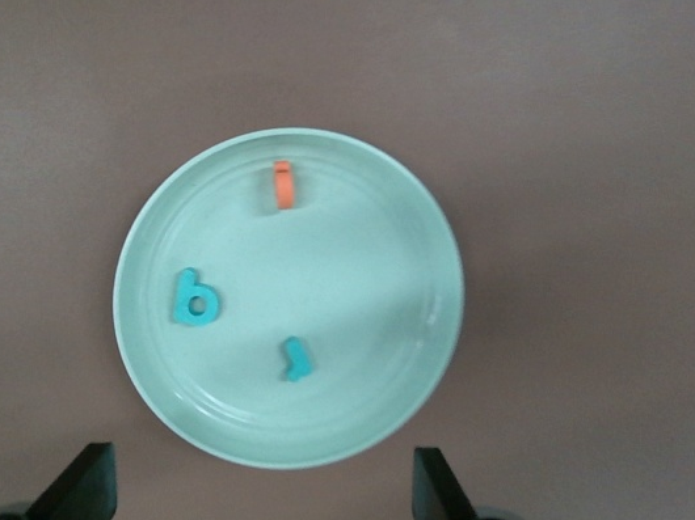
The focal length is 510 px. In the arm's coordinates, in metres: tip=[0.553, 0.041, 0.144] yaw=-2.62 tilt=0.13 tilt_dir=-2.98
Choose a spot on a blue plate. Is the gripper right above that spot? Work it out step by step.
Blue plate: pixel (286, 335)
Spot straight below the gripper: (252, 333)
Offset right in the image ~ 0.021 m
Offset up in the image ~ -0.003 m
Image right, in the arm's axes = (cos(yaw), sin(yaw)) = (cos(-2.62), sin(-2.62)) = (-0.867, -0.498)
Image up, in the arm's axes = (-sin(yaw), cos(yaw)) = (0.498, -0.867)
Move = offset right * image right + offset up * image up = 0.021 * (-0.867, -0.498) + (-0.003) * (0.498, -0.867) = (-0.020, -0.008) m
New position = tip + move = (0.553, 0.041) + (-0.020, -0.008) = (0.533, 0.033) m
Distance to move = sqrt((-0.020)**2 + (-0.008)**2) = 0.022 m
Lined up (within 0.02 m)? 0.022 >= 0.02, so no
